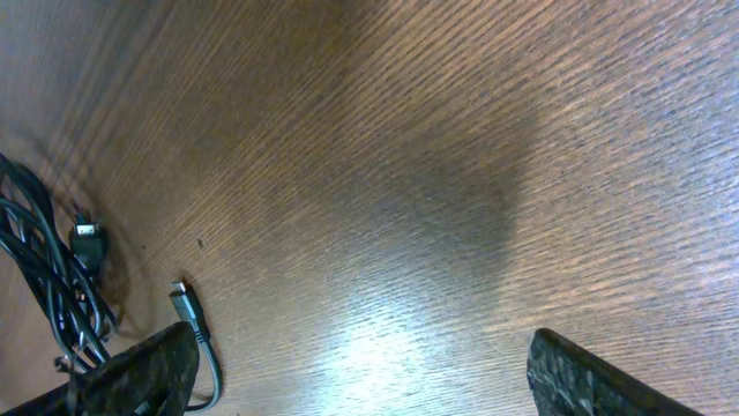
Tell me the sideways distance I'd have to cover to line up with the plug near [186, 302]. I need it in centimetres. -> Estimate: 11.4 cm left.
From the fingertips, how far forward (along the gripper axis) is the plug near [186, 302]? I need it in centimetres. -> 11.6 cm ahead.
